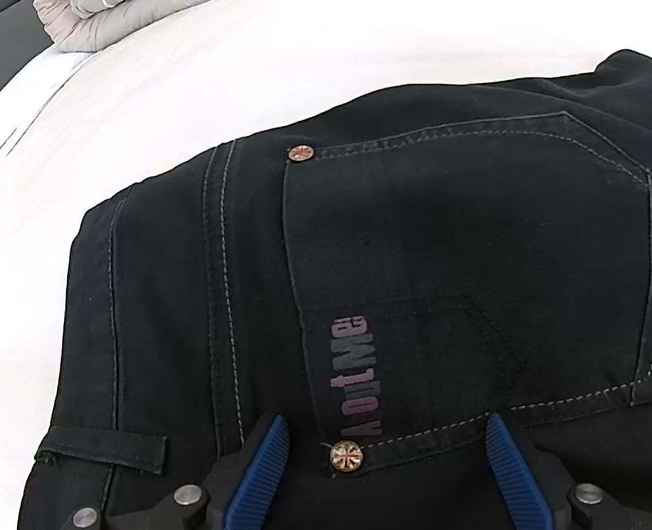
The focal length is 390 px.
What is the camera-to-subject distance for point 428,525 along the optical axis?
100 mm

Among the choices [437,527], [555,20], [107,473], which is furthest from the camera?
[555,20]

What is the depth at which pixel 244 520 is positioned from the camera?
0.072 metres

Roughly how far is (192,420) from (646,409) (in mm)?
167

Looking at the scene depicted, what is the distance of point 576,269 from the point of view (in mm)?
121

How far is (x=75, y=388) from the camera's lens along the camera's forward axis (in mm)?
146

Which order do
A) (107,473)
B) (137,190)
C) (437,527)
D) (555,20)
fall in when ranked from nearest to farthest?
(437,527), (107,473), (137,190), (555,20)

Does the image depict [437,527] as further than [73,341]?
No

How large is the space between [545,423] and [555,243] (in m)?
0.067

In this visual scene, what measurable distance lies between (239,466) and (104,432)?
0.290 feet

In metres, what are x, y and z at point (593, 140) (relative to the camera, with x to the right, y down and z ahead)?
(0.119, -0.063, 0.141)

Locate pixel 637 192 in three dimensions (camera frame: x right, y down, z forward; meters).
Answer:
(0.131, -0.037, 0.125)

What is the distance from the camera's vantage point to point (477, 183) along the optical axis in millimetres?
146

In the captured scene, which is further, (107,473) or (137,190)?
(137,190)

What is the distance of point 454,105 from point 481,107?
1.3 centimetres

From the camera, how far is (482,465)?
4.15 inches

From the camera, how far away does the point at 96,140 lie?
35.2cm

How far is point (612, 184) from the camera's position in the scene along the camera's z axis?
0.427 ft

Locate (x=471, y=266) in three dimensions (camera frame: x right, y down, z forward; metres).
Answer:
(0.053, 0.000, 0.133)

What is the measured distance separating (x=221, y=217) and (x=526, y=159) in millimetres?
134

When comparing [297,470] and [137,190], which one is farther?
[137,190]

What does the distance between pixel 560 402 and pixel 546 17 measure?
0.380 meters

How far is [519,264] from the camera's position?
128mm
